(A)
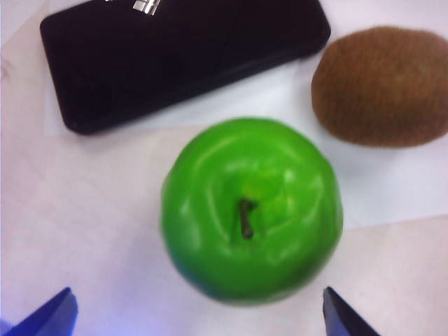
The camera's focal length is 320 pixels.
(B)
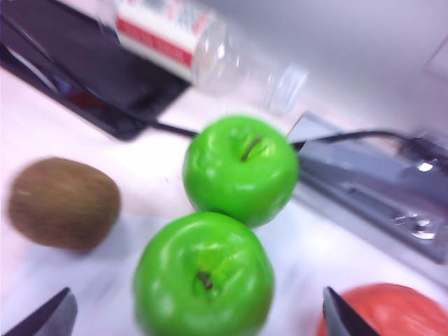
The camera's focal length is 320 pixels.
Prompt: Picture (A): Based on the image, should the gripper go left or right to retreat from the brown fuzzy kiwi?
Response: left

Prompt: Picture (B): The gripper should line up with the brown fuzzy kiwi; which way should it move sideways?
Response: left

